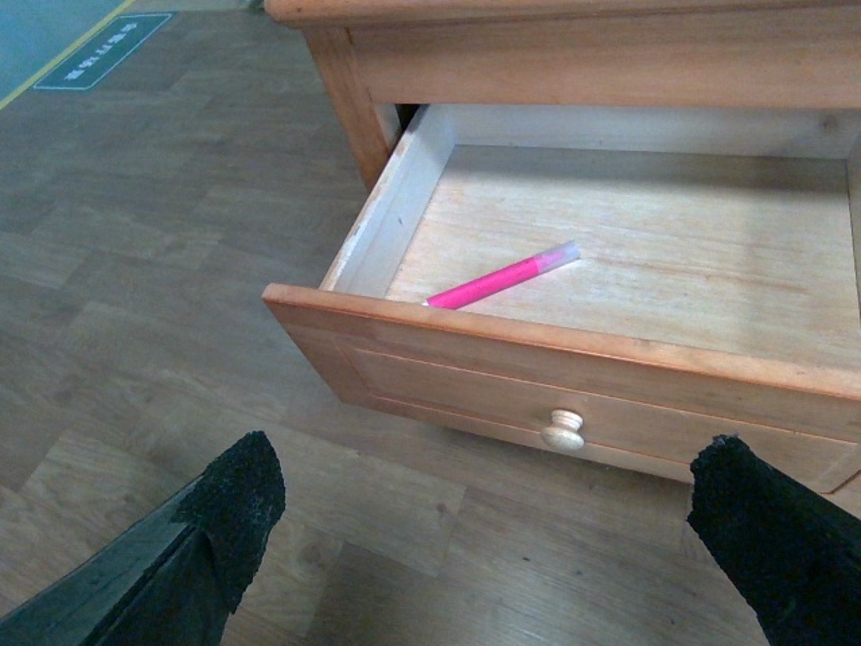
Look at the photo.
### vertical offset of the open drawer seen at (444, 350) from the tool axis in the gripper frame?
down by 3.7 inches

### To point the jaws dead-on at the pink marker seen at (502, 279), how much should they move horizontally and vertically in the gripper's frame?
right by 1.8 inches, then down by 4.2 inches

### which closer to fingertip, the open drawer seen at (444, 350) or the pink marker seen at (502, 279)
the open drawer

